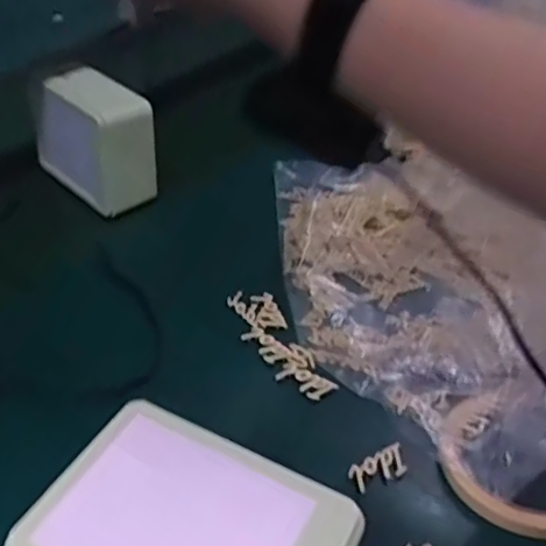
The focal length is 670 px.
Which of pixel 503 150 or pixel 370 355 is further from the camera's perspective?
pixel 370 355

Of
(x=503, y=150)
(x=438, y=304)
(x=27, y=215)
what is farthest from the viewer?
(x=27, y=215)

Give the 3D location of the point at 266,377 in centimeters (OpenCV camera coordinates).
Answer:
(-0.5, 7.1, 45.2)

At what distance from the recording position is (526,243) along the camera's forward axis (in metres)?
0.501

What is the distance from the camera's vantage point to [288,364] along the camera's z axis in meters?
0.458

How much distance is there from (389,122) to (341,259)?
157 mm

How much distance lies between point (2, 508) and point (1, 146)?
32.2 cm

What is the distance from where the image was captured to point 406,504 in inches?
15.15

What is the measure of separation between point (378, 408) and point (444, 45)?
0.218 metres

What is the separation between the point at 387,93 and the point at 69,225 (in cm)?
33.3

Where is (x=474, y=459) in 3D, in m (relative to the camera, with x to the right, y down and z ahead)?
(0.116, 0.107, 0.389)

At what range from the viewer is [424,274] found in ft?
1.725

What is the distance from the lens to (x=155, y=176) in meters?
0.617

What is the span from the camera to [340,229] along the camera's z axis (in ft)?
1.821

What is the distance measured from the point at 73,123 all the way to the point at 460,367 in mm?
398

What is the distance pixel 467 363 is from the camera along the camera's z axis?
43.9 cm

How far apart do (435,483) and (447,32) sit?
245 millimetres

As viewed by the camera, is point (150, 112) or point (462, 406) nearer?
point (462, 406)

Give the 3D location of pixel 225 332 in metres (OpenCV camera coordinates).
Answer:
(-0.034, 0.043, 0.481)

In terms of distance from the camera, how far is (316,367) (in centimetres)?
46.2

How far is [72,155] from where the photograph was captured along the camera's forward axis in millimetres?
630

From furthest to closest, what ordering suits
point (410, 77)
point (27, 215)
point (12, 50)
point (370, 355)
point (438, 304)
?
point (12, 50)
point (27, 215)
point (438, 304)
point (370, 355)
point (410, 77)

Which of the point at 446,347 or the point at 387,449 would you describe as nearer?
the point at 387,449
